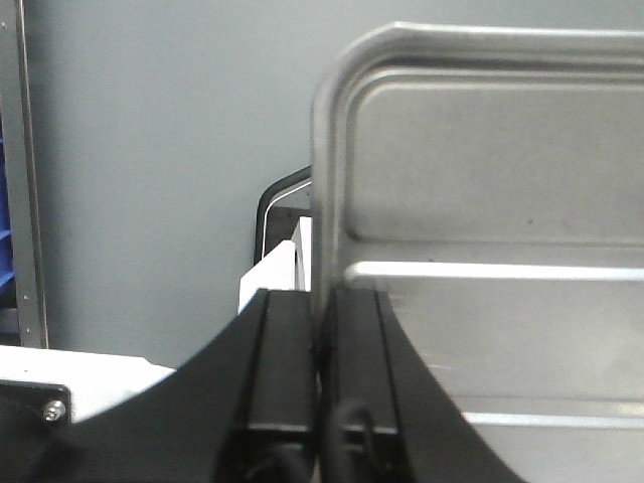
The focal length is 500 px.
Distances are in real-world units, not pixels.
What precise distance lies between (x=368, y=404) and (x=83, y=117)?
3.267ft

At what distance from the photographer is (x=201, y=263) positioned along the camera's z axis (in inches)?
41.20

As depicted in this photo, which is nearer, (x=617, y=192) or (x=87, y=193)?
(x=617, y=192)

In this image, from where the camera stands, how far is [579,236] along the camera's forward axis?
0.388 ft

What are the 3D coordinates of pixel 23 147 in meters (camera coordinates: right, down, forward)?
(-0.577, -0.146, 1.007)

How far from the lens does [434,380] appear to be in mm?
83

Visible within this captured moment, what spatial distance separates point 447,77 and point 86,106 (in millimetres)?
968

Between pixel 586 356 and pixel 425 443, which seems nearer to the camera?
pixel 425 443

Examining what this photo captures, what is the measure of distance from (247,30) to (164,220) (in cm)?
42.4

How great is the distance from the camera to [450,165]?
10.9 centimetres

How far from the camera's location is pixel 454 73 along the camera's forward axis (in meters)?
0.109

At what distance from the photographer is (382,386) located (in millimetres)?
80

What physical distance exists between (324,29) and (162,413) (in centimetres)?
98.2

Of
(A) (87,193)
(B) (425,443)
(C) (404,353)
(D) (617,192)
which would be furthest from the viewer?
(A) (87,193)

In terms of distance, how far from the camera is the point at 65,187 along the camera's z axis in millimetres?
1035

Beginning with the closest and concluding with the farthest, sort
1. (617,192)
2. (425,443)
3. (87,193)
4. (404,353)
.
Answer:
(425,443) < (404,353) < (617,192) < (87,193)

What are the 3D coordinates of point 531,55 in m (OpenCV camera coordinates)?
(0.051, -0.038, 0.115)

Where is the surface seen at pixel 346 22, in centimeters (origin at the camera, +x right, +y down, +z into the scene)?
(7.3, -39.2, 98.8)

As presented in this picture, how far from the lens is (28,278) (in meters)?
1.093

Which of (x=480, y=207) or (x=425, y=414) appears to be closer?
(x=425, y=414)

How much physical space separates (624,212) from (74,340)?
1.221m

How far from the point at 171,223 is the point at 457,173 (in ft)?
3.173

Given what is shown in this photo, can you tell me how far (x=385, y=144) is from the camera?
10.6 centimetres
